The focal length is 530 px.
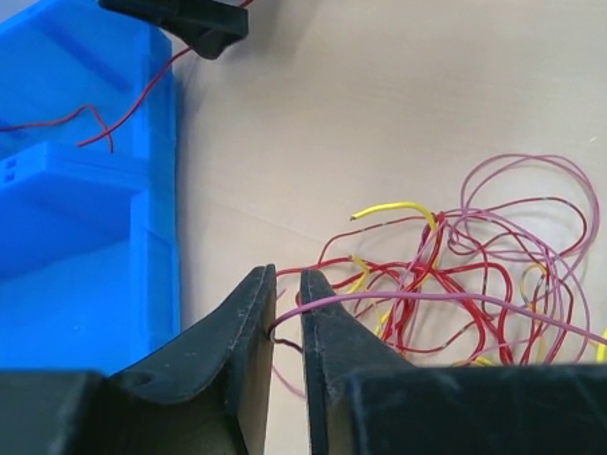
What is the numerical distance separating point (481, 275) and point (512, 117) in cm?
10.5

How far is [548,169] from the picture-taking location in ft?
1.011

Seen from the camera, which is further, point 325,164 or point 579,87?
point 325,164

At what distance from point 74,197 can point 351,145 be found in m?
0.195

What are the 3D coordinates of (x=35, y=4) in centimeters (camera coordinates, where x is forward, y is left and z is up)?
(39.5, 20.4, 17.0)

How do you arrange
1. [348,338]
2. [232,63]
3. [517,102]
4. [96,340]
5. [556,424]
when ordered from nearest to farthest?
1. [556,424]
2. [348,338]
3. [517,102]
4. [96,340]
5. [232,63]

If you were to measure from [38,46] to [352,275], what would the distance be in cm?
31.6

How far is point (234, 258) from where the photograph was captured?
38.0cm

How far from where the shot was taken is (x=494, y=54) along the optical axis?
34.9 cm

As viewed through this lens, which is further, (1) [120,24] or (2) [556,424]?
(1) [120,24]

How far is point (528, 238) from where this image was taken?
0.984 feet

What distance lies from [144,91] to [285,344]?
0.215 meters

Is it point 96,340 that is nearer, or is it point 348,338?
point 348,338

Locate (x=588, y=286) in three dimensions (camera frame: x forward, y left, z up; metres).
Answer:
(0.279, -0.153, -0.032)

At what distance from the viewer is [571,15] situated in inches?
13.19

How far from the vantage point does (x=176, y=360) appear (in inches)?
3.25

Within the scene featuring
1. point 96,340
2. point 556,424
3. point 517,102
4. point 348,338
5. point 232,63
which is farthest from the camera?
point 232,63

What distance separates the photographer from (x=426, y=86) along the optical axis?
362mm

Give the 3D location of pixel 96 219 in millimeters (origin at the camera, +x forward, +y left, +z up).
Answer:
(392, 155, 6)

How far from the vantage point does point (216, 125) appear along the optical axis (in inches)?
17.03

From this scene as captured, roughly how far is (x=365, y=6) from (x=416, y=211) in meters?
0.182

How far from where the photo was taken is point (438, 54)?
36.7 centimetres

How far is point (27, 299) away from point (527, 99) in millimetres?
424
